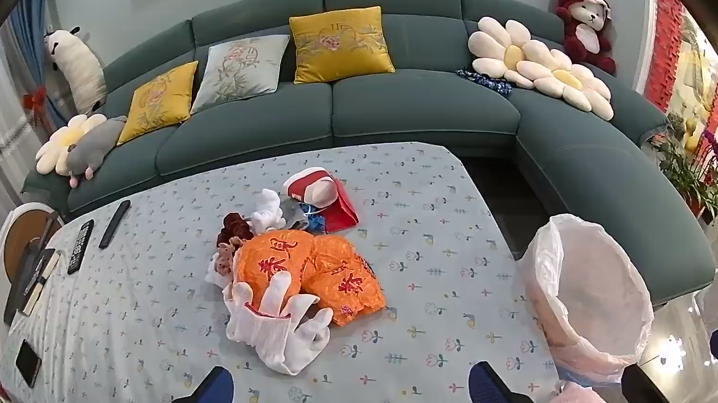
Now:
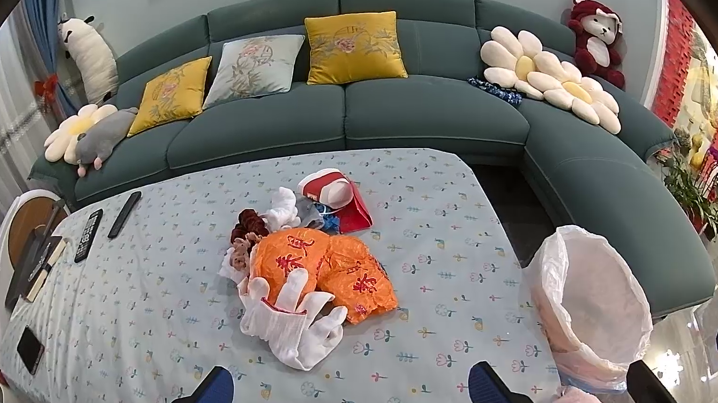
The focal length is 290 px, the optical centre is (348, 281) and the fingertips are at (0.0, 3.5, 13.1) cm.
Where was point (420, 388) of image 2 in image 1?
[410, 389]
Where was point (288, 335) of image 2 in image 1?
[274, 340]
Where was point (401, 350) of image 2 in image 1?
[389, 351]
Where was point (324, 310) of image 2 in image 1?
[309, 313]
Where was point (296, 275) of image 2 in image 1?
[279, 278]
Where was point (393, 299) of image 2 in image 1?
[380, 298]
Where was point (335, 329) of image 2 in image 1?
[321, 332]
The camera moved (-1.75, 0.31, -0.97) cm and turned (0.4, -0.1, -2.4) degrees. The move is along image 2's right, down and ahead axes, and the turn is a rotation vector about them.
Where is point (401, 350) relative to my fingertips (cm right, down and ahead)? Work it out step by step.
Match in image 1: (389, 351)
Lens distortion: small
Without the rotation = (389, 351) rotated by (-0.4, 0.1, 2.4) degrees = (387, 355)
Parallax in x = 387 − 401 = -14 px
Pixels from centre = 387 − 348 = 39 px
Depth = (focal length × move right − pixels from centre × move ahead) ÷ parallax = (290 × (-1.75) − 39 × (-0.97)) ÷ (-14) = (-507.5 − (-37.83)) ÷ (-14) = -469.67 ÷ (-14) = 33.5 cm
Right of the camera ≈ 6.2 cm
Down from the camera ≈ 8.3 cm
From the fingertips = (right, down, depth) − fingertips = (6.2, 8.3, 33.5) − (0.0, 3.5, 13.1) = (6.2, 4.8, 20.4) cm
Would the fingertips close on that exact spot? no
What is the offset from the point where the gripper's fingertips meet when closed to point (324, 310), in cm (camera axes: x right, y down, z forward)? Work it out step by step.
Match in image 1: (309, 313)
Lens distortion: small
Without the rotation = (309, 313) rotated by (-0.4, 0.1, 2.4) degrees = (308, 313)
Parallax in x = 308 − 324 = -16 px
Pixels from centre = 308 − 348 = -40 px
Depth = (focal length × move right − pixels from centre × move ahead) ÷ parallax = (290 × (-1.75) − (-40) × (-0.97)) ÷ (-16) = (-507.5 − 38.8) ÷ (-16) = -546.3 ÷ (-16) = 34.1 cm
Right of the camera = (x − centre x) × depth ÷ focal length = (324 − 348) × 34.1 ÷ 290 = -2.8 cm
Down from the camera = (y − centre y) × depth ÷ focal length = (310 − 281) × 34.1 ÷ 290 = 3.4 cm
From the fingertips = (right, down, depth) − fingertips = (-2.8, 3.4, 34.1) − (0.0, 3.5, 13.1) = (-2.8, -0.1, 21.0) cm
Would the fingertips close on that exact spot? no
